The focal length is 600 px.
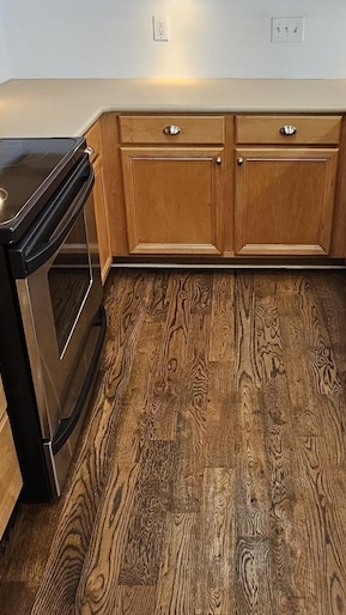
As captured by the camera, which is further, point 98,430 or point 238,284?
point 238,284

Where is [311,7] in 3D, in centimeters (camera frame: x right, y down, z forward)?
(67, -144, 265)

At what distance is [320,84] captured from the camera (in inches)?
107

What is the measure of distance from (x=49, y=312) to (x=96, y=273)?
61 centimetres

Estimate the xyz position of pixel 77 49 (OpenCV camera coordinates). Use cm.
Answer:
(-48, -129, 287)

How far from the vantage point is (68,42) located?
2.86 m

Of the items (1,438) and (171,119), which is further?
(171,119)

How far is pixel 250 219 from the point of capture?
2740 mm

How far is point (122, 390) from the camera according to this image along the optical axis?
2287 millimetres

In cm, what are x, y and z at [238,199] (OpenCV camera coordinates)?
(31, -51, 269)

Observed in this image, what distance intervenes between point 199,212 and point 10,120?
3.06 feet

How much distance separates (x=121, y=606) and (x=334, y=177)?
6.05 feet

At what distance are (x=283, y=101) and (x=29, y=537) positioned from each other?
1894 millimetres

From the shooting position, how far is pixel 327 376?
227cm

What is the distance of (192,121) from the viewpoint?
2.52 m

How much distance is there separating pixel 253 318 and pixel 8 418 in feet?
4.08

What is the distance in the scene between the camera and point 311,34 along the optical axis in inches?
107

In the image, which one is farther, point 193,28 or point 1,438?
point 193,28

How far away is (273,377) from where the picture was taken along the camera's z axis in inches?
90.0

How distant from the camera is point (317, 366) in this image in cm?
232

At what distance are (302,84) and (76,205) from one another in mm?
1488

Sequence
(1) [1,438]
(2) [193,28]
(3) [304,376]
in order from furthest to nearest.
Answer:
(2) [193,28] → (3) [304,376] → (1) [1,438]

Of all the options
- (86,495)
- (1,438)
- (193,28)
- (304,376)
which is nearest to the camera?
(1,438)
